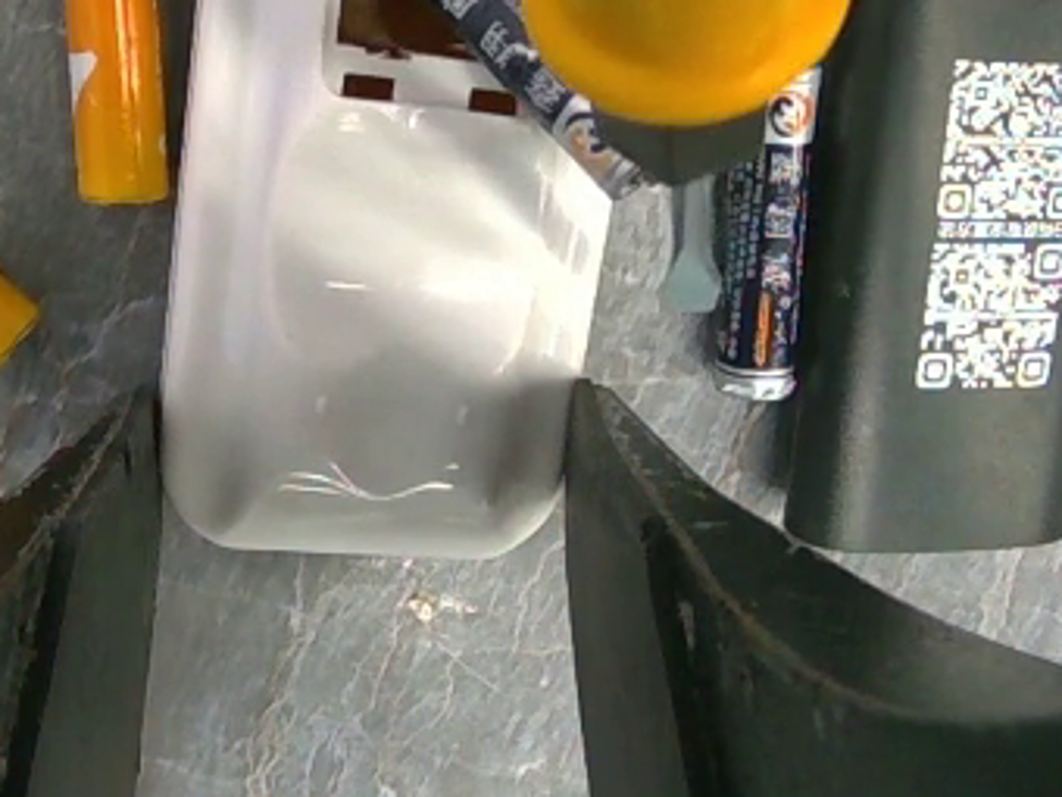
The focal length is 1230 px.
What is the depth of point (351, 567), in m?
0.161
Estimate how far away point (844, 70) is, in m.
0.147
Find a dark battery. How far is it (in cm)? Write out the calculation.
Pixel: (763, 198)
Edges: (716, 229), (803, 237)
Size in the image = sqrt((803 - 716)^2 + (237 - 229)^2) = 87 px
Real size ≈ 1.0 cm
Depth = focal length * real size / size in the image = 1230 * 1.0 / 87 = 14.1 cm
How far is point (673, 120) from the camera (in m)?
0.072
